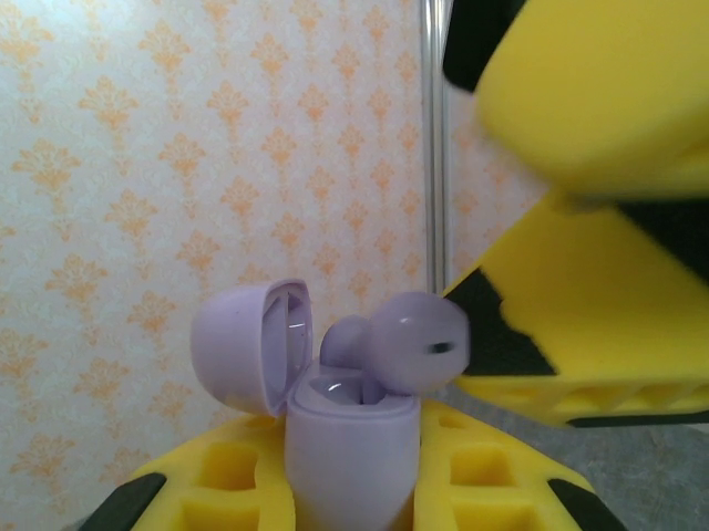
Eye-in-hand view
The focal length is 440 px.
| the lilac earbud at <417, 341> camera depth | 61 mm |
| viewer distance to the spot at <59, 97> | 441 mm |
| the lilac charging case at <352, 443> distance to camera | 54 mm |
